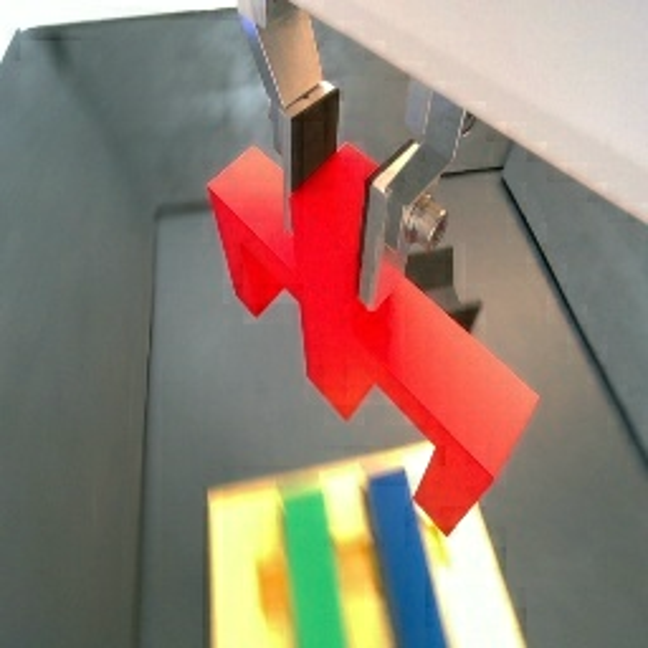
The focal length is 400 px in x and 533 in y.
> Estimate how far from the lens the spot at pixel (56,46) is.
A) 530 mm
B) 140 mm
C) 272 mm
A)
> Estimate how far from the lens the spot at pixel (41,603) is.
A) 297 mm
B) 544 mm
A)
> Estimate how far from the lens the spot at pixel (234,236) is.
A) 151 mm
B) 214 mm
B)
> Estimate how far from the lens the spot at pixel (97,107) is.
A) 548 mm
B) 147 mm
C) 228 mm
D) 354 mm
A)
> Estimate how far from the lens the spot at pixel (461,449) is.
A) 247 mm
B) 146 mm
B)
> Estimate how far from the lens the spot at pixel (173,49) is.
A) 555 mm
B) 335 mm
A)
